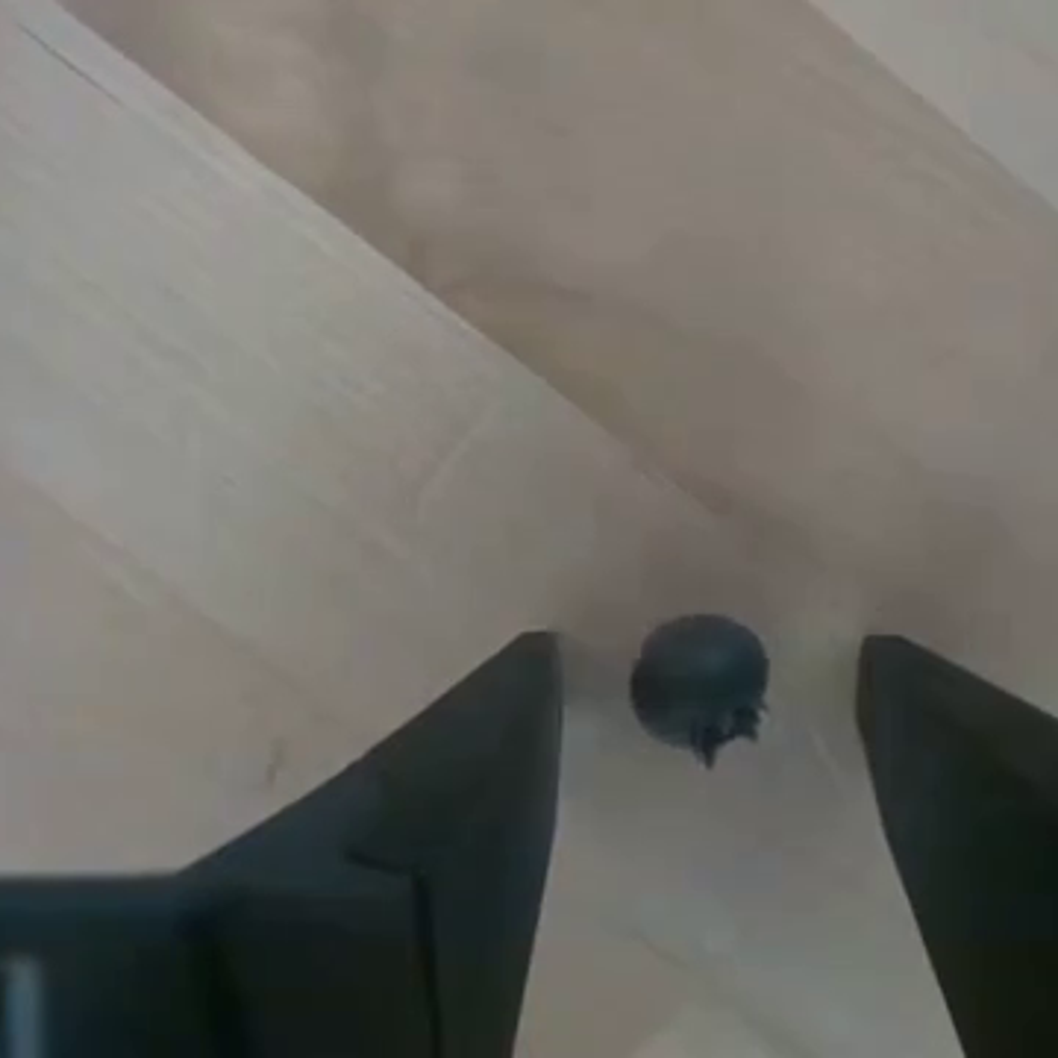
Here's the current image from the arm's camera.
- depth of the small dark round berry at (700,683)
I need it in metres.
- 0.100 metres
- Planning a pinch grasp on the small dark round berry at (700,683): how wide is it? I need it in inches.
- 0.6 inches
